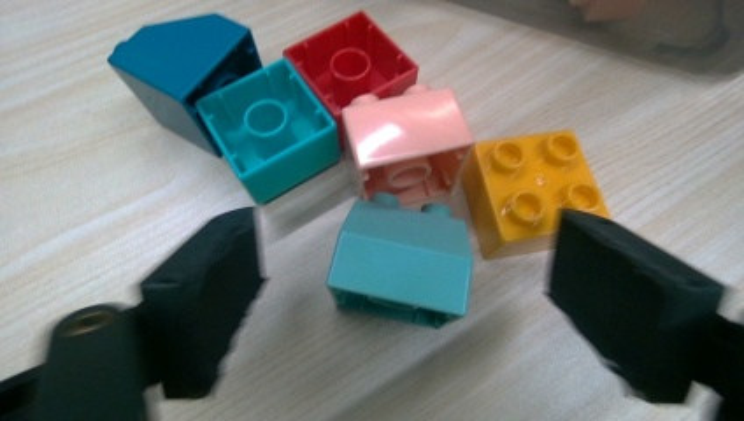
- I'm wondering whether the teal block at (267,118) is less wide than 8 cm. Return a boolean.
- true
